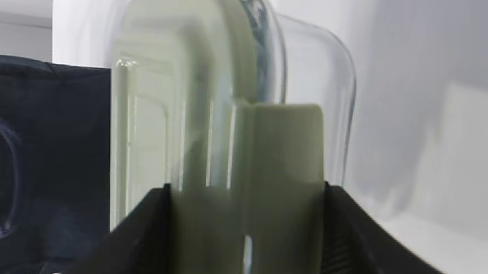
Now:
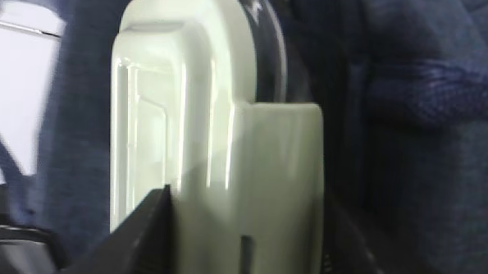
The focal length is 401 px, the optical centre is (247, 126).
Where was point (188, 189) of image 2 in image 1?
moved
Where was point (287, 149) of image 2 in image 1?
moved
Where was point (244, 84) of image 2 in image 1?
moved
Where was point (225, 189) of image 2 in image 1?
moved
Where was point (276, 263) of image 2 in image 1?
moved
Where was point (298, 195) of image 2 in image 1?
moved
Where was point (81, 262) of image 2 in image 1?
on the gripper
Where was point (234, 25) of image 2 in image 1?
moved
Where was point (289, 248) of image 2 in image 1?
moved
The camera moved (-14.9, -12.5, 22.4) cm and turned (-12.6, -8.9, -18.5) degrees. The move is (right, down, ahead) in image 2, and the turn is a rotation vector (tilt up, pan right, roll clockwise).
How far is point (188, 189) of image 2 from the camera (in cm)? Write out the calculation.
Match in image 1: it moved, so can't triangulate
Estimated depth: about 10.3 cm
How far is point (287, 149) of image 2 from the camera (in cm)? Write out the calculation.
Match in image 1: it moved, so can't triangulate
Estimated depth: about 9.5 cm
